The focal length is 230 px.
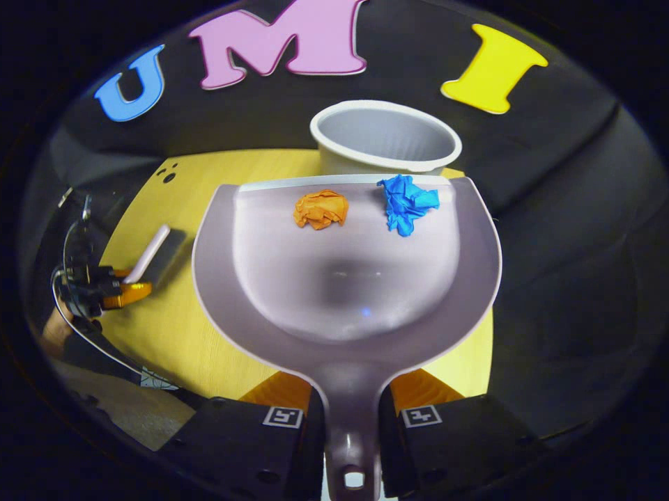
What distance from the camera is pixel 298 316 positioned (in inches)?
6.03

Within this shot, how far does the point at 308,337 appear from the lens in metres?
0.14

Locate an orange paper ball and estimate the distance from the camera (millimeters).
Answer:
[320,209], 165 millimeters

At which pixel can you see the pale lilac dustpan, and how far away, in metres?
[348,293], 0.159 metres

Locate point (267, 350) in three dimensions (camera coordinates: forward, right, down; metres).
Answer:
(0.117, -0.041, 0.067)

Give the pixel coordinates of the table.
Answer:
(180, 328)

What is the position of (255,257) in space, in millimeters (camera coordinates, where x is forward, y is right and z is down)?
(171, -64, 6)

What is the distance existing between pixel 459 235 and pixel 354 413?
161 mm

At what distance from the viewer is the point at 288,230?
0.573ft

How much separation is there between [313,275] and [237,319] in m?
0.07

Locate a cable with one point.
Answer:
(90, 341)

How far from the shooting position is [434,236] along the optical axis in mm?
163

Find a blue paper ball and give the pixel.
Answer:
(408, 202)

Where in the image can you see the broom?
(145,253)

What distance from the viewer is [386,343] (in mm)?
132

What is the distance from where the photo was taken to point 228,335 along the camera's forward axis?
111 millimetres

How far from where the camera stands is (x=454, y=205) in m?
0.17

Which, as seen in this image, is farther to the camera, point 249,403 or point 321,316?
point 321,316

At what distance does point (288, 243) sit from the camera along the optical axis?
17.2 cm

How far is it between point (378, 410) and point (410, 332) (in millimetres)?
73

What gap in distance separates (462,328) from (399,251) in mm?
80
